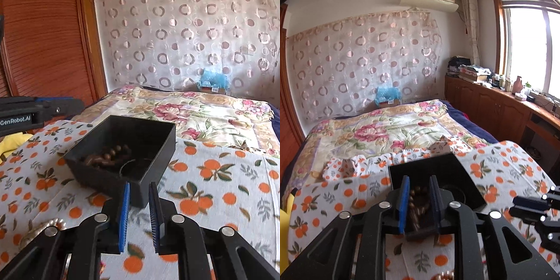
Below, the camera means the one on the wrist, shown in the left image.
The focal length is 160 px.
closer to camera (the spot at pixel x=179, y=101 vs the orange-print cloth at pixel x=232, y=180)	The orange-print cloth at pixel x=232, y=180
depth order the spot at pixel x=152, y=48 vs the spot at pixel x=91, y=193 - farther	The spot at pixel x=152, y=48
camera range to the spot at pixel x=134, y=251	151 millimeters
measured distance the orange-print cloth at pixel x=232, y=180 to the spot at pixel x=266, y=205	69 millimeters
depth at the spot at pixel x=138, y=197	182 millimeters
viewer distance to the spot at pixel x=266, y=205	162 millimeters
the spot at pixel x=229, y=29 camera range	1313 millimeters
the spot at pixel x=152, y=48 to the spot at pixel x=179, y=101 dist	1079 millimeters
